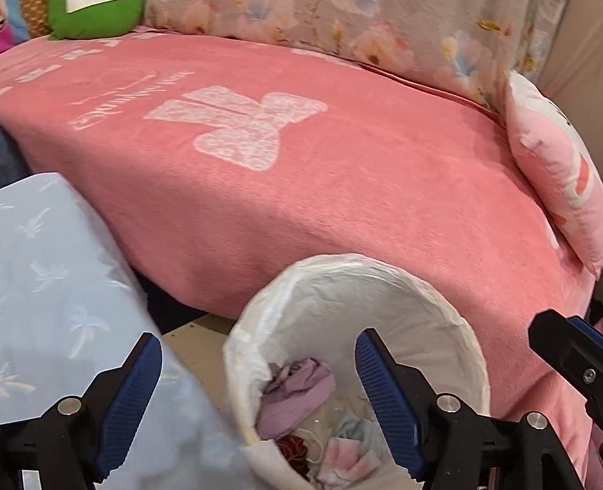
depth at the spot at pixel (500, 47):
25 in.
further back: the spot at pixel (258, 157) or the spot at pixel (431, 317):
The spot at pixel (258, 157).
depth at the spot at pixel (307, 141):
18 in.
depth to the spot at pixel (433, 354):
13 in.
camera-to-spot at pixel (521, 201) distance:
19 in.
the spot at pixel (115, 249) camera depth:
17 in.
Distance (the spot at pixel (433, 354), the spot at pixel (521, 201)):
13 in.
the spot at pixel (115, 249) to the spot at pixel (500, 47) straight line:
37 in.
